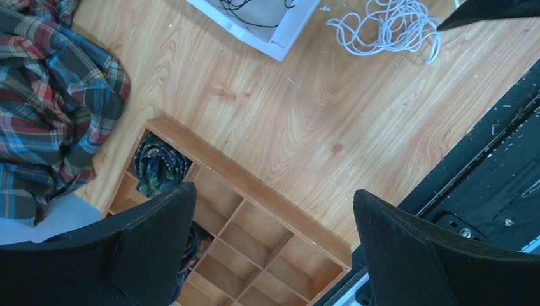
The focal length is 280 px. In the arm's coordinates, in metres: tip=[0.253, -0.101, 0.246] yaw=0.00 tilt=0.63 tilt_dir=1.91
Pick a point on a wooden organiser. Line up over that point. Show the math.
Wooden organiser: pixel (274, 261)
Spot straight below the gripper: (317, 122)
Error right in the picture ≈ -0.047 m
Error up in the picture ≈ -0.203 m
Picture right, in the arm's axes = (cos(yaw), sin(yaw)) = (cos(0.00), sin(0.00)) = (1.000, 0.000)
Picture up, in the arm's axes = (-sin(yaw), cos(yaw)) = (0.000, 1.000)
Move = error right × picture right + error up × picture up = -0.047 × (1.000, 0.000) + (-0.203) × (0.000, 1.000) = (-0.047, -0.203) m
New position = tip + move = (0.253, -0.101) + (-0.047, -0.203) = (0.206, -0.304) m
Distance to move = √((-0.047)² + (-0.203)²) = 0.208 m
Lined up before moving (within 0.02 m)? 0.208 ≥ 0.02, so no
